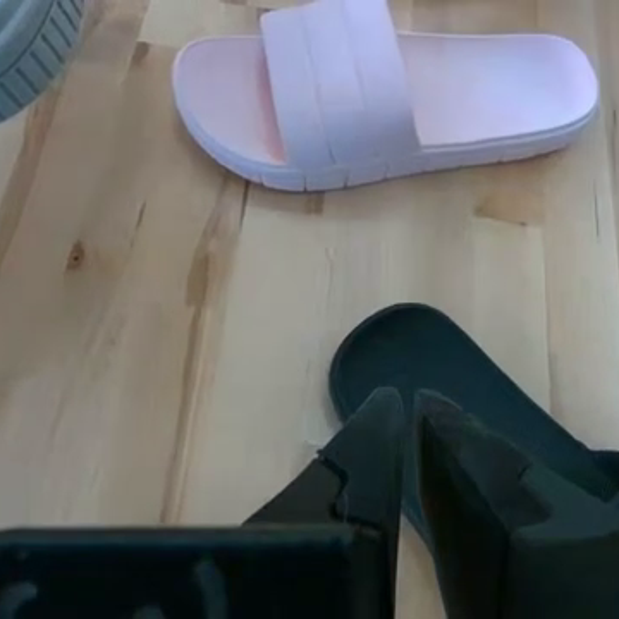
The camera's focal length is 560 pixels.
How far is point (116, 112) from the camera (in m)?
0.332
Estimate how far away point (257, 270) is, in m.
0.305
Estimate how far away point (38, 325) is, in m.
0.281
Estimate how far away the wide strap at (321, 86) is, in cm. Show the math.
Actual size ≈ 7.1 cm
Endpoints: (271, 96), (405, 71)
Apparent size = √((405 - 271)² + (96 - 71)²) = 136 px
Distance = focal length · actual size / apparent size = 560 · 7.1 / 136 = 29.2 cm
